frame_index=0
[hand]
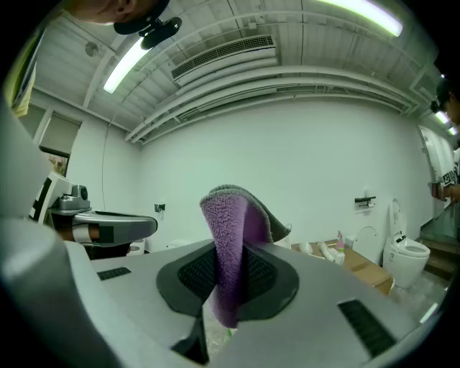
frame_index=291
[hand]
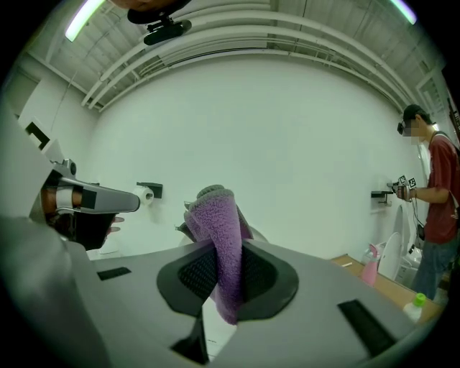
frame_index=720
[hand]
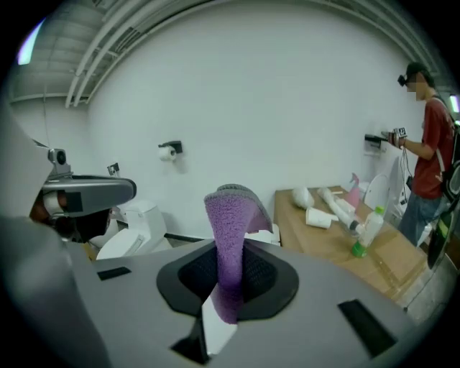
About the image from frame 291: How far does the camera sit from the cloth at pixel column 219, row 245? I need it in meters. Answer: 0.08m
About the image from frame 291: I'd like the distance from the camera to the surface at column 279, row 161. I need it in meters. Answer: 0.59m
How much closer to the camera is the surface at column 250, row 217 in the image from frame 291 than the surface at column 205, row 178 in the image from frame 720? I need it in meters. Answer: 0.30m
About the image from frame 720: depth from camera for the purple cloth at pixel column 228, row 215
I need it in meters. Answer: 0.09m
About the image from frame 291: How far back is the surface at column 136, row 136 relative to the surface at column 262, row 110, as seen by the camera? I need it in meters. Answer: 0.13m
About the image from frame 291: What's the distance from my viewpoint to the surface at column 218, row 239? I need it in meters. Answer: 0.08m
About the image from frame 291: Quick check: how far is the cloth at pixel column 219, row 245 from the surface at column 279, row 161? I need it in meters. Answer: 0.61m
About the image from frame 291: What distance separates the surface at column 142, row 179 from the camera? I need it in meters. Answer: 0.70m
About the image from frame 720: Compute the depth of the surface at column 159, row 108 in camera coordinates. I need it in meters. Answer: 0.73m
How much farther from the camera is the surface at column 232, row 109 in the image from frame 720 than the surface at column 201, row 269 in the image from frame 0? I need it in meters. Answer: 0.59m
